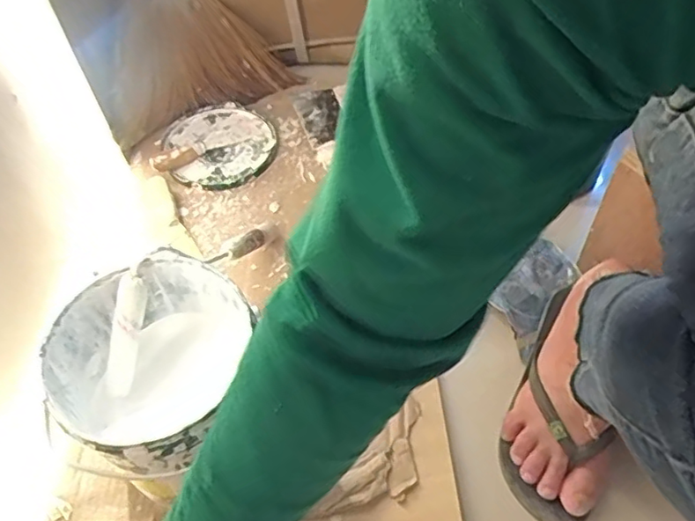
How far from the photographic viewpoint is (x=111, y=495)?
0.599m

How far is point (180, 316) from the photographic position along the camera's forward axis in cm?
60.1

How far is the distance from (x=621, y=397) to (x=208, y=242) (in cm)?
58.6

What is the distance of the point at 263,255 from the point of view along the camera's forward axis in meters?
0.777

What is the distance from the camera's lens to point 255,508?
1.182ft

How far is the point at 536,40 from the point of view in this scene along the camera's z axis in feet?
0.558

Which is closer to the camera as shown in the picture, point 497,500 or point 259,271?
point 259,271

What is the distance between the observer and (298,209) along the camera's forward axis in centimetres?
82.3

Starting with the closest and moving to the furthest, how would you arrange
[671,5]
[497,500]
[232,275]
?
1. [671,5]
2. [232,275]
3. [497,500]

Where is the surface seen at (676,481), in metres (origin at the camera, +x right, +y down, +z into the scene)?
(0.155, 0.104, 0.278)

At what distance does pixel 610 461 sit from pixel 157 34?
0.765 meters

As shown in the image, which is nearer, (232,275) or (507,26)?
(507,26)

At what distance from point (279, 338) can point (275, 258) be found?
17.60 inches

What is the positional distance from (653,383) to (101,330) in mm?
457

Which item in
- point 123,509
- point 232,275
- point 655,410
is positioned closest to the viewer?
point 655,410

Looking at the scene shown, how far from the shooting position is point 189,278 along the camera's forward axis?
1.801 ft

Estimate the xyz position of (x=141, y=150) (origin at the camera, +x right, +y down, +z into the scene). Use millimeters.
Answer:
(-307, -163, 893)

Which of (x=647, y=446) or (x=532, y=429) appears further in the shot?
(x=532, y=429)

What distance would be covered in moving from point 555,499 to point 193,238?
1.735 feet

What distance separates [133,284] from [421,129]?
372 mm

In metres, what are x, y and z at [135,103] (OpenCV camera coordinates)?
(-0.296, -0.219, 0.836)

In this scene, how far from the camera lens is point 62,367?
1.646 ft

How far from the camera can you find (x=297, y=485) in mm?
363
